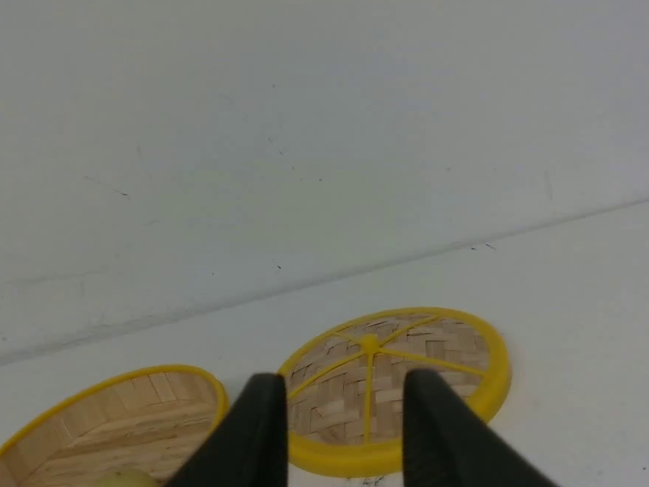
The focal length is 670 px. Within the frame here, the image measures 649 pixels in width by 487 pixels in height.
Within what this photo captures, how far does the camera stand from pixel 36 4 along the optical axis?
2.352 feet

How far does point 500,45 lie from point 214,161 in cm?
34.4

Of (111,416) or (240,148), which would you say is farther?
(240,148)

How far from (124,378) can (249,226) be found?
0.261m

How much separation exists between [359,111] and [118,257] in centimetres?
35.3

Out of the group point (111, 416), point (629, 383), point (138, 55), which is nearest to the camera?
point (629, 383)

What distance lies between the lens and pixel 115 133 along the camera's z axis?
776mm

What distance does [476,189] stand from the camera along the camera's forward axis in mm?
801

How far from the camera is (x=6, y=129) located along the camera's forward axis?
30.49 inches

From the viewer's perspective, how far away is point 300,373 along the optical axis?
0.614 meters

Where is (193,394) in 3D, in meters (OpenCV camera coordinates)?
(-0.119, 0.137, 0.609)

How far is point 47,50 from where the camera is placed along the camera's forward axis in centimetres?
73.7

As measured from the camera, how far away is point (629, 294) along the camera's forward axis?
622mm

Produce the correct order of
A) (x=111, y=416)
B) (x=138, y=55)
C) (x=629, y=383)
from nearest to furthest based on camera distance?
1. (x=629, y=383)
2. (x=111, y=416)
3. (x=138, y=55)

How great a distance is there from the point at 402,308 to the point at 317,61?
0.285m

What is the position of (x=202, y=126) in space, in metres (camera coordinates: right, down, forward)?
(-0.141, -0.136, 0.772)

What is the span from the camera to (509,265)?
29.23 inches

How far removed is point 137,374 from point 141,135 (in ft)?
0.954

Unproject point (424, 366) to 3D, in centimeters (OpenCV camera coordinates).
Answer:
(8.3, 10.2, 56.2)

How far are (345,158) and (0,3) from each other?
1.361ft

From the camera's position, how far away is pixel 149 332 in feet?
2.837

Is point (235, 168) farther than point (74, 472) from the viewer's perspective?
Yes

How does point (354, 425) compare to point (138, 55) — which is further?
point (138, 55)
